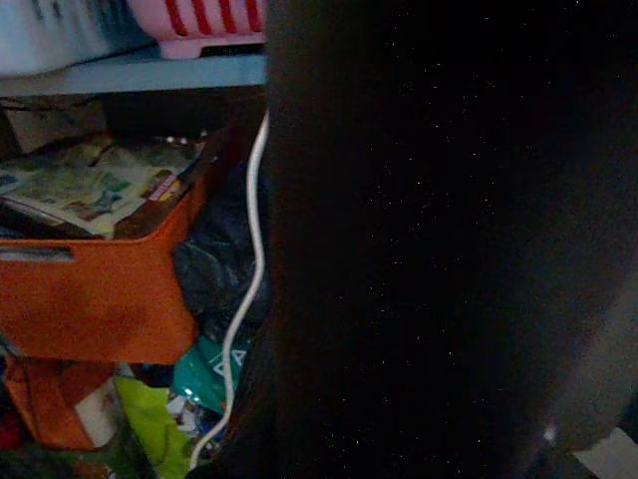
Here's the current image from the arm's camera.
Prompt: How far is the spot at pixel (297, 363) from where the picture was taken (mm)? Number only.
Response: 68

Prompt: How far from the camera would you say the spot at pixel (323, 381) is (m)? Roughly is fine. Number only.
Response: 0.07

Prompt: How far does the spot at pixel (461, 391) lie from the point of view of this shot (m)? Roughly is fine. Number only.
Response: 0.06

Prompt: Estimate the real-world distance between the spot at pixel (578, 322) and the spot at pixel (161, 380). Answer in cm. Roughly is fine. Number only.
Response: 63

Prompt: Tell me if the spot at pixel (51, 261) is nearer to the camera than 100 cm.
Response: yes

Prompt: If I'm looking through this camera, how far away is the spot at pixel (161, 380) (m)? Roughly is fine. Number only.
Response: 0.59

